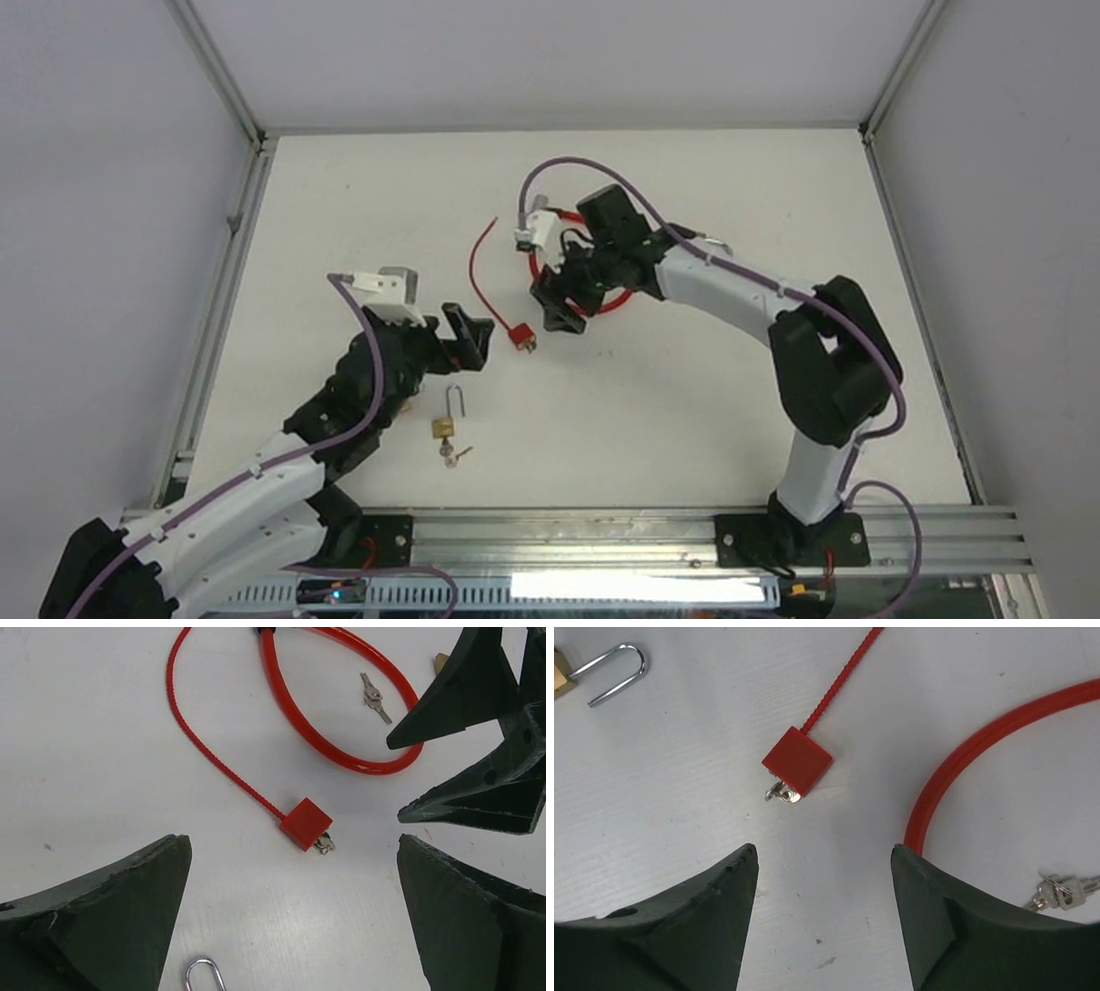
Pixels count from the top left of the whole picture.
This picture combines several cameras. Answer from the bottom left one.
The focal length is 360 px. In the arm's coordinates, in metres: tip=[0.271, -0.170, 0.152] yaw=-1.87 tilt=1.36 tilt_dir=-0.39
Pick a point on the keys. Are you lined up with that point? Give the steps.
Keys: pixel (372, 698)
Spot straight below the gripper: (222, 900)
Error right in the picture ~ 0.140 m
Error up in the picture ~ 0.227 m
Picture right, in the arm's axes = (cos(yaw), sin(yaw)) = (cos(-1.87), sin(-1.87)) = (-0.295, -0.956)
Picture up, in the arm's axes = (-sin(yaw), cos(yaw)) = (0.956, -0.295)
Move = error right * picture right + error up * picture up = 0.140 * (-0.295, -0.956) + 0.227 * (0.956, -0.295) = (0.176, -0.201) m
Goal = tip + move = (0.271, -0.170) + (0.176, -0.201) = (0.447, -0.371) m
Length of the move = sqrt(0.176**2 + (-0.201)**2) = 0.267 m
Lined up (within 0.02 m)? 0.267 >= 0.02, so no
